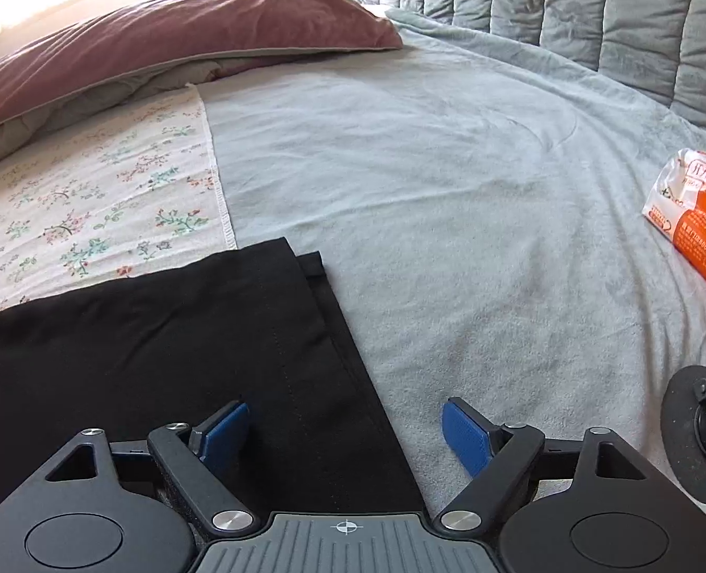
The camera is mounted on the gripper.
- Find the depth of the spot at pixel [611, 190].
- Looks like 28.8 cm.
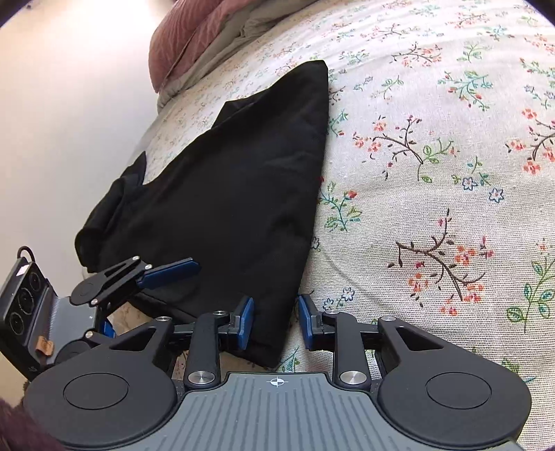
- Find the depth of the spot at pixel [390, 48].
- Looks like 20.1 cm.
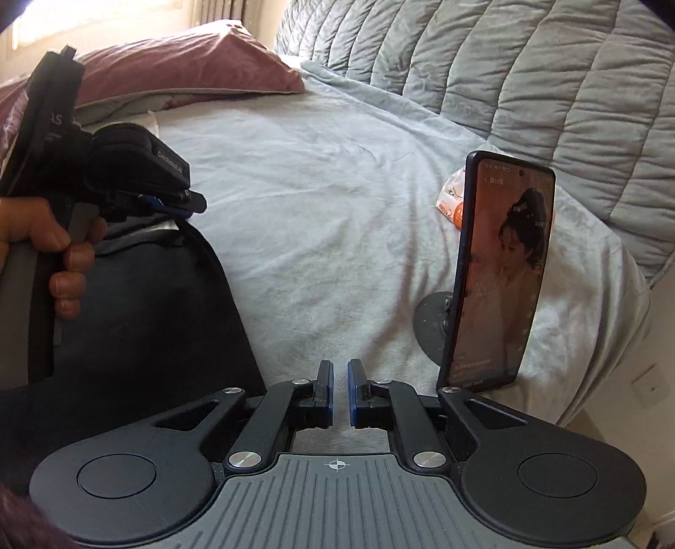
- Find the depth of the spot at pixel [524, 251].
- Looks like 17.6 cm.
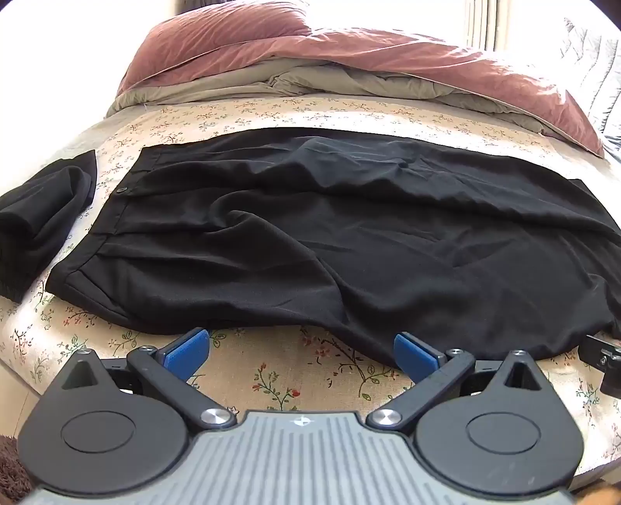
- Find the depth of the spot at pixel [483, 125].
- Looks like 57.9 cm.
